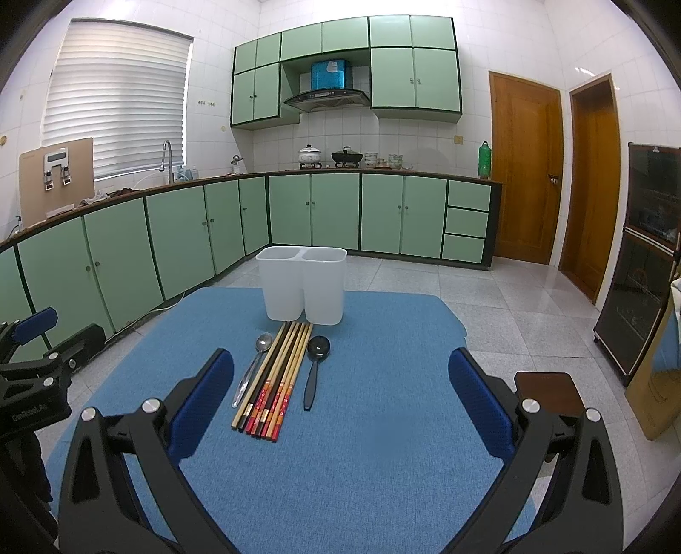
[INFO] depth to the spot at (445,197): 1.86m
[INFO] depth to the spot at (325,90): 1.83m
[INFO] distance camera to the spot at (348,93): 1.81m
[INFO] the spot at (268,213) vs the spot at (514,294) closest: The spot at (514,294)
